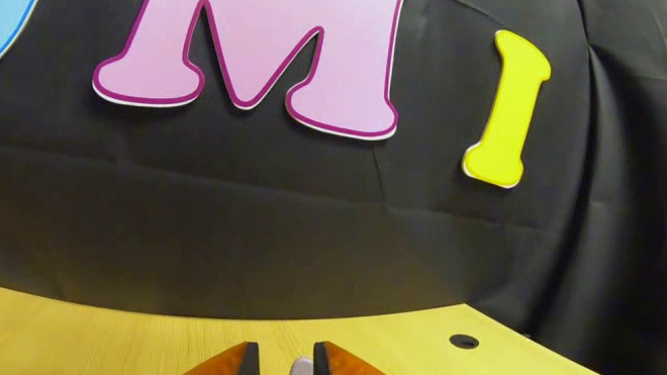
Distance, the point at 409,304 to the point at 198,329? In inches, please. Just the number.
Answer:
13.5
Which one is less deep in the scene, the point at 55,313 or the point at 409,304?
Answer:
point at 55,313
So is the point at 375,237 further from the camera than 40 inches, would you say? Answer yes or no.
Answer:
no
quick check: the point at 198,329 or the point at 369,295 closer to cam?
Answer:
point at 198,329
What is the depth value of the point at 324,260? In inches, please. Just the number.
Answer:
16.0
